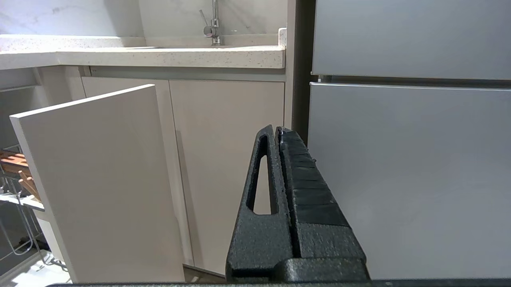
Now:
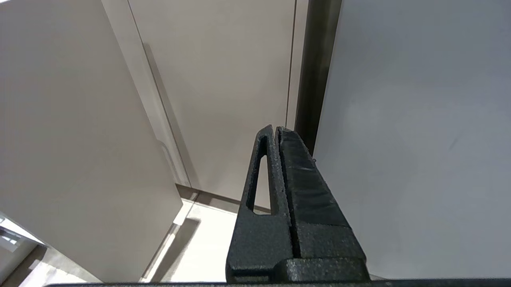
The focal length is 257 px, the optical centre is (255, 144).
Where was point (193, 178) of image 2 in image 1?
[198, 257]
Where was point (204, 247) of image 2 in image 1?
out of view
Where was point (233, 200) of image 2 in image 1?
hidden
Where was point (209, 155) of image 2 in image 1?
[216, 229]
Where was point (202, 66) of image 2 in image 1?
[218, 148]
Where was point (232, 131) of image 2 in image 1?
[237, 203]
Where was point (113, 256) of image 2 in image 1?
out of view
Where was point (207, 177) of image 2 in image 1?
[211, 254]
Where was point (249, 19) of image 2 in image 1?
[253, 115]
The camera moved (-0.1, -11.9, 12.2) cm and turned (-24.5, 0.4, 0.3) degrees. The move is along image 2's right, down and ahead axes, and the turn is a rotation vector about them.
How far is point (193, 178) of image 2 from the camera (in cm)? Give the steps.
In image 1: (198, 257)
Lens distortion: small
Corrected for the turn = (198, 257) rotated by (24.5, -0.4, -0.3) degrees = (201, 141)
Shift in y = 141 - 178 = -37 px
Pixels from centre = 141 - 144 = -3 px
Depth = (focal length × move down - pixels from centre × move ahead) / shift = (257 × (-11.9) - (-3) × 12.2) / (-37) = (-3058.3 - (-36.6)) / (-37) = -3021.7 / (-37) = 81.7 cm
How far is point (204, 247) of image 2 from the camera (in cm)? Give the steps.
In image 1: out of view, so can't triangulate
Estimated depth ≈ 80.6 cm
